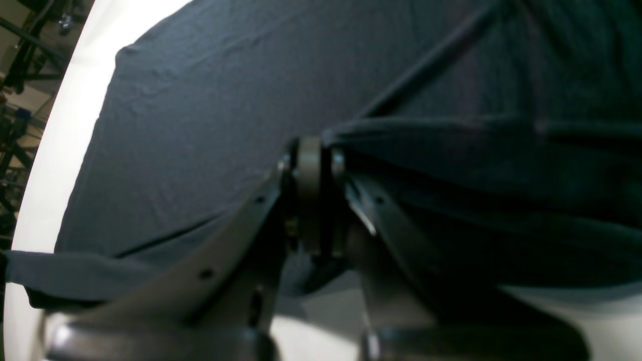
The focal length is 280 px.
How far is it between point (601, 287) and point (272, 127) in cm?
21.9

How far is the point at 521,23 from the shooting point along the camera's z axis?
0.529ft

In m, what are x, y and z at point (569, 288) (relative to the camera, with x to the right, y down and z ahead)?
(0.099, 0.043, 0.109)

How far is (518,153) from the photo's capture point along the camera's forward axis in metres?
0.127

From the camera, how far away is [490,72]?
0.529 feet

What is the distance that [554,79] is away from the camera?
14.3cm

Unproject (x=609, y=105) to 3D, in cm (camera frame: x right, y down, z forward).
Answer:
(13.4, -3.5, 12.5)

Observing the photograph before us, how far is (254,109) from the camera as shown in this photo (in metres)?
0.257

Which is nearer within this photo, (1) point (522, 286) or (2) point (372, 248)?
(2) point (372, 248)

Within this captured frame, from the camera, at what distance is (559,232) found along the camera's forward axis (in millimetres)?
112

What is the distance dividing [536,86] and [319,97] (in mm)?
140

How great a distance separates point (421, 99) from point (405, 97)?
11mm

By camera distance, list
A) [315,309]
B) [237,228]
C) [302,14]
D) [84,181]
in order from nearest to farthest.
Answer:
1. [237,228]
2. [315,309]
3. [302,14]
4. [84,181]

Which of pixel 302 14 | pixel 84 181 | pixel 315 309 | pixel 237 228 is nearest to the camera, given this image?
pixel 237 228

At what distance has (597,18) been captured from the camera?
142mm

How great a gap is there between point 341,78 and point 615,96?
157 millimetres

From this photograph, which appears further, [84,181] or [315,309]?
[84,181]

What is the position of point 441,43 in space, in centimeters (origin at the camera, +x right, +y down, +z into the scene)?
(8.0, -9.2, 18.4)

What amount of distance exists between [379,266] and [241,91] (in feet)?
0.827

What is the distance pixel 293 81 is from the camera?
24.2cm

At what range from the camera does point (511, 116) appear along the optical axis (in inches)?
5.47

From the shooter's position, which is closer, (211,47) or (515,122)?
(515,122)

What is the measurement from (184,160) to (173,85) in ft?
0.429
